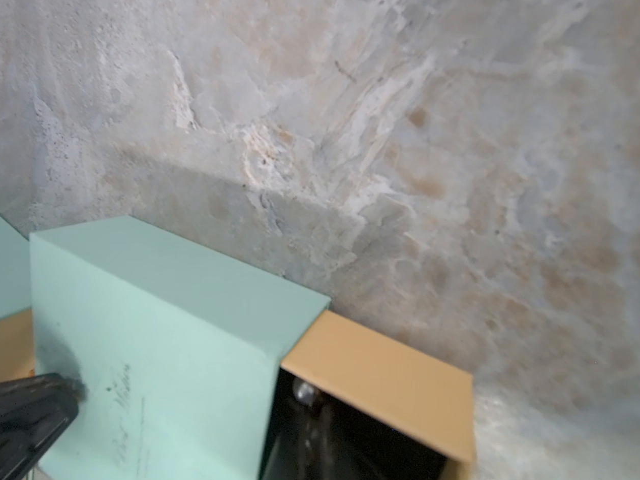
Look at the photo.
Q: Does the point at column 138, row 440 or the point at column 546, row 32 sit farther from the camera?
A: The point at column 138, row 440
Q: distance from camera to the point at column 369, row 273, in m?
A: Around 0.105 meters
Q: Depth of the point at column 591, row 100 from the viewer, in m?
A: Around 0.077 meters
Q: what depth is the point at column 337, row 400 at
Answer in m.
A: Around 0.089 meters
